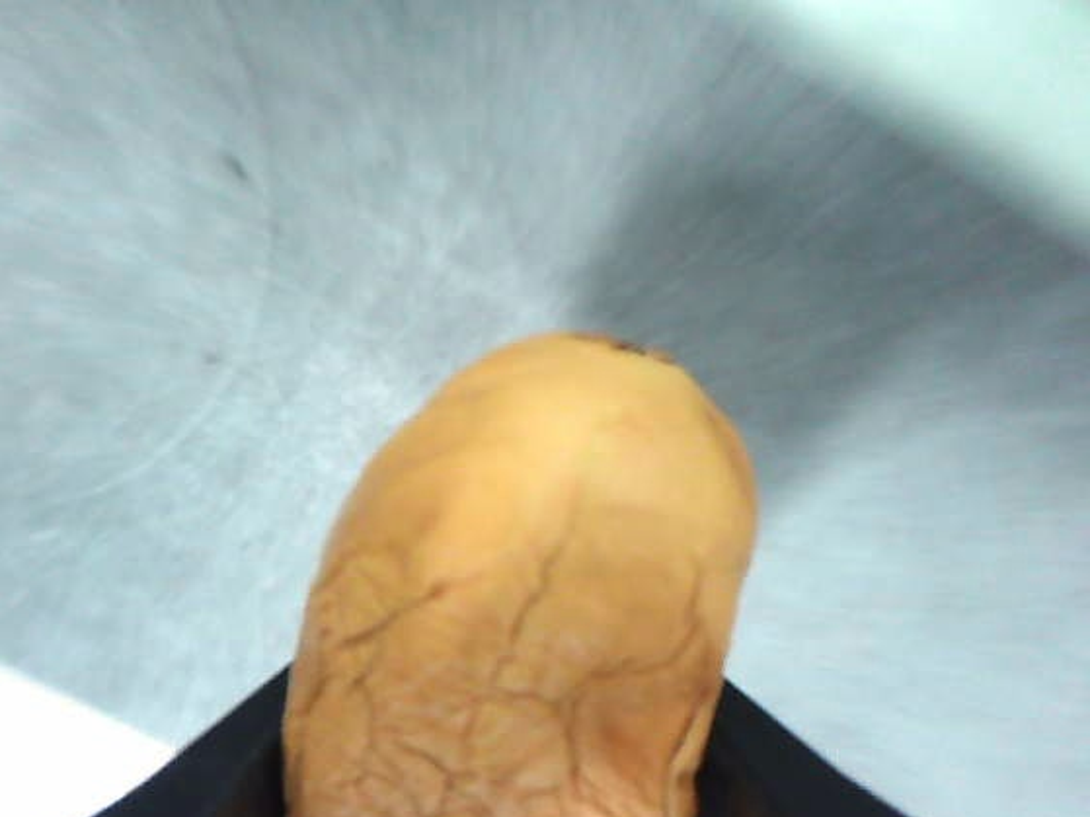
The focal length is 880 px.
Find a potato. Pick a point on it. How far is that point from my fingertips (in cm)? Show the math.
Where the fingertips would meet: pixel (488, 676), depth ≈ 12.3 cm
Potato: pixel (525, 646), depth ≈ 8.5 cm
Forward = object depth - fingertip depth = 8.5 - 12.3 = -3.8 cm
Right of the fingertips ≈ 0.3 cm
Down from the fingertips ≈ -1.2 cm
Distance = √(forward² + right² + down²) = √((-3.8)² + 0.3² + (-1.2)²) = 4.0 cm
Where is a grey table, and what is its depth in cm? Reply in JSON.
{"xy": [137, 293], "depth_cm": 18.8}
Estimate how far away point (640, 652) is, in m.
0.087
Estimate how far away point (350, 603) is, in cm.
9.1
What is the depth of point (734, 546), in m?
0.093
